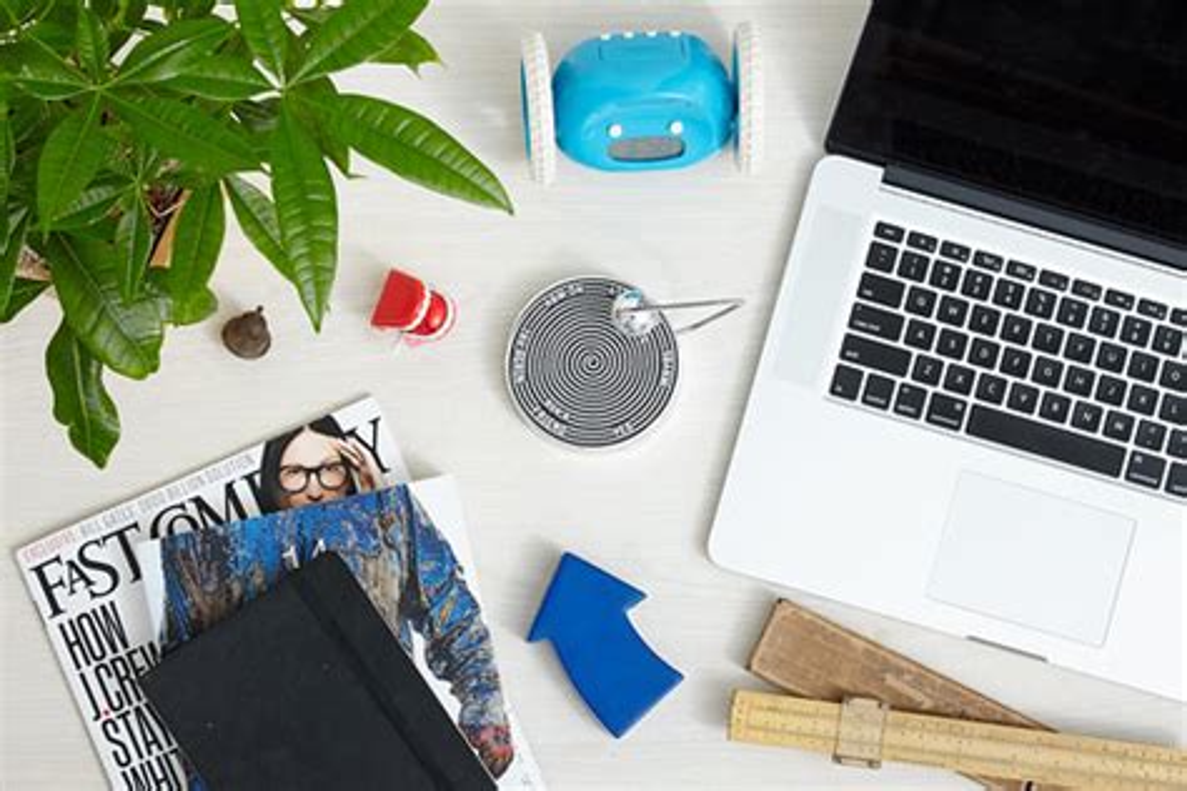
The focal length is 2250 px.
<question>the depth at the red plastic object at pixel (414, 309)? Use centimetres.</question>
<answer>Approximately 129.4 cm</answer>
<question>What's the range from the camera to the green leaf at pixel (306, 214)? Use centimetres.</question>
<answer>Approximately 101.5 cm</answer>
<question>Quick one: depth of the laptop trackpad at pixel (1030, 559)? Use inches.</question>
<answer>Approximately 51.6 in</answer>
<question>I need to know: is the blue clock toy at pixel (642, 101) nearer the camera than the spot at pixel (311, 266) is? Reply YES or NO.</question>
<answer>NO</answer>
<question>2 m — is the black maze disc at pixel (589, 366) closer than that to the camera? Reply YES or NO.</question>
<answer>YES</answer>
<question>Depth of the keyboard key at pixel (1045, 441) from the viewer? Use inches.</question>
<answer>Approximately 51.5 in</answer>
